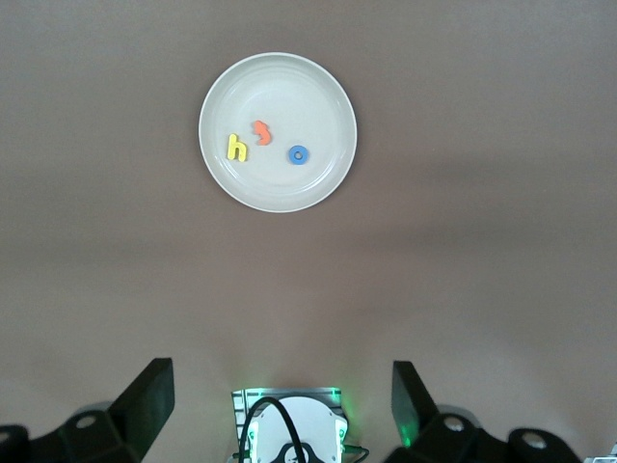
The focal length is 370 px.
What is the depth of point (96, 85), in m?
0.46
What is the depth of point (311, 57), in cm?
45.4
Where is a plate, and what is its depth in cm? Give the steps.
Position in the image: (280, 132)
Opposite edges: (277, 53), (277, 211)
Size in pixels = 211 - 53 = 158 px
True size: about 19.6 cm
Distance from the camera = focal length * true size / size in pixels = 370 * 19.6 / 158 = 45.9 cm
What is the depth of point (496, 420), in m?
0.71
